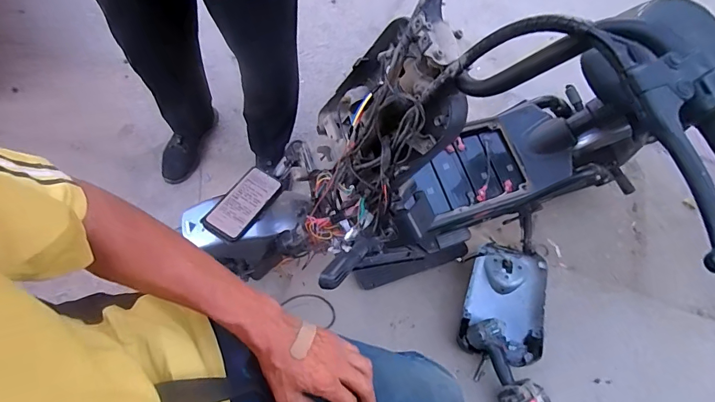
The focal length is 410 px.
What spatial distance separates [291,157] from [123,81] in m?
0.920

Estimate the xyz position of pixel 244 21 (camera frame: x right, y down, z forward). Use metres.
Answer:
(-0.200, -0.318, 0.734)

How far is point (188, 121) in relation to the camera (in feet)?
3.801

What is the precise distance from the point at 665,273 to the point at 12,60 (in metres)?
2.170

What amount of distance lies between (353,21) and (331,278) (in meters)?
1.363

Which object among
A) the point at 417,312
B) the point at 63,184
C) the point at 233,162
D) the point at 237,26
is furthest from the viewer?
the point at 233,162

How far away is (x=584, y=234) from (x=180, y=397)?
1.253 m

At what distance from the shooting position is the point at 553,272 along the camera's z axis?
1.222 meters

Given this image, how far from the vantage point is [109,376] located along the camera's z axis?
349 mm

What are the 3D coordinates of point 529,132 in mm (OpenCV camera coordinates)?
(437, -173, 1051)

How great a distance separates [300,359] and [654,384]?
3.488 ft

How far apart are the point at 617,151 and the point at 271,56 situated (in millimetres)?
906

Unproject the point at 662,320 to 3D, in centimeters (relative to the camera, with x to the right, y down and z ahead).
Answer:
(85.3, 33.3, 115.9)

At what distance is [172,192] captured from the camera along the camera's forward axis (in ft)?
4.014

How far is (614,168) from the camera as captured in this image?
1186mm

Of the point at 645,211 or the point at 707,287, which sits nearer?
the point at 707,287

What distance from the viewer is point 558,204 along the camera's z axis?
1325mm

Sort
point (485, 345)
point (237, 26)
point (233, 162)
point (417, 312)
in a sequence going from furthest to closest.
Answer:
point (233, 162) → point (417, 312) → point (485, 345) → point (237, 26)

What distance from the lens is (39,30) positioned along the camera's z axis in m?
1.393

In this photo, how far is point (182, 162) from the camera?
1240 mm

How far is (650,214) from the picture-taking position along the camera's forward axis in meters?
1.336

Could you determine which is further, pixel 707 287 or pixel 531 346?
pixel 707 287

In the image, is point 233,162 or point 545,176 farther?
point 233,162
